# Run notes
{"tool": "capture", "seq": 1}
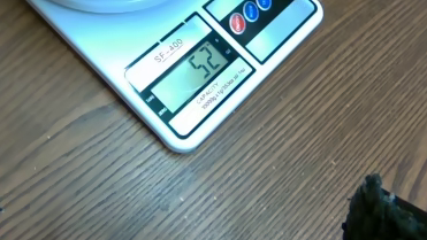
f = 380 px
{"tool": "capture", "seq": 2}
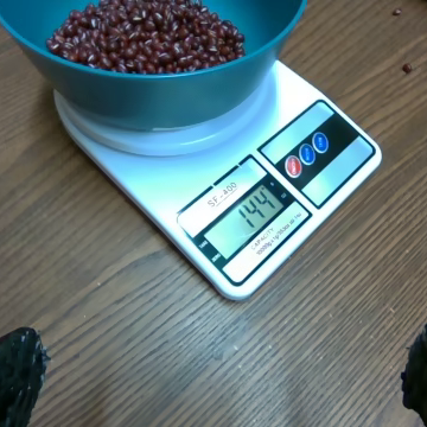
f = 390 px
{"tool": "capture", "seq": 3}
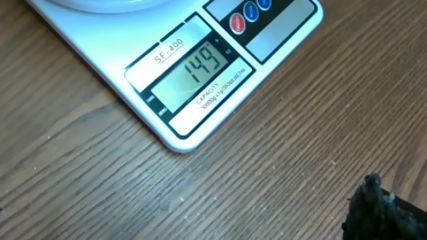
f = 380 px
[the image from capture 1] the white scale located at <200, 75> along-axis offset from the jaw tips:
13.6 centimeters
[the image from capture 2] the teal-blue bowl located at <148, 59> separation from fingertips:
19.0 centimeters
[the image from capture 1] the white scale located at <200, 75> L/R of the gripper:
Right
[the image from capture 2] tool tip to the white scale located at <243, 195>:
15.0 centimeters
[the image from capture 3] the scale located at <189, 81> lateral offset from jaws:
Right 0.7 centimeters
